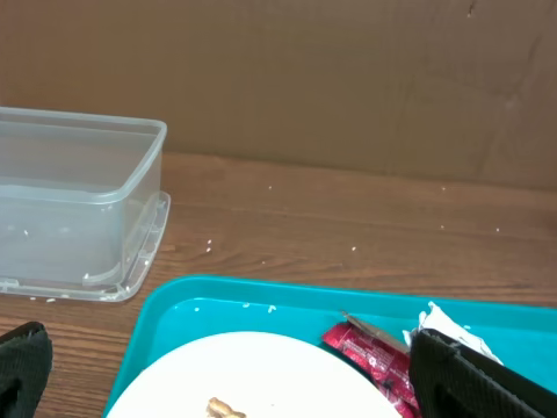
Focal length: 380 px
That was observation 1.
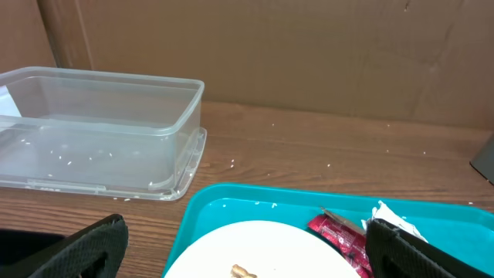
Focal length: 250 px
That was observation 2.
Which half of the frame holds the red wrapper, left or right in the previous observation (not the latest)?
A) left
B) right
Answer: B)
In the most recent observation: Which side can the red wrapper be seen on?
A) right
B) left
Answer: A)
